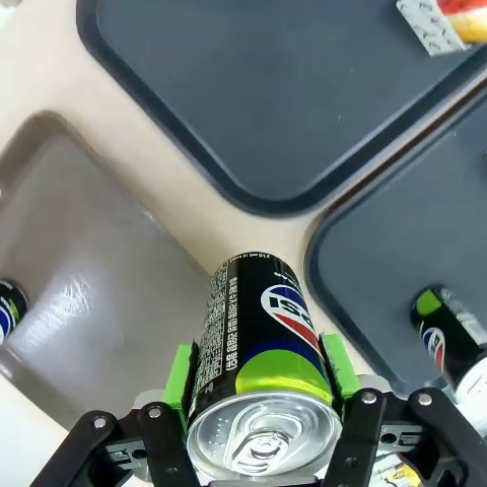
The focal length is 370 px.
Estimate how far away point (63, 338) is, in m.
0.353
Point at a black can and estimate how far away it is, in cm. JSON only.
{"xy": [465, 354], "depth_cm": 23.7}
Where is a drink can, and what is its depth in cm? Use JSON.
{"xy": [264, 418], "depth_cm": 9.8}
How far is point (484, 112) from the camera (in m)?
0.251
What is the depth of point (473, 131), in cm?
25.9
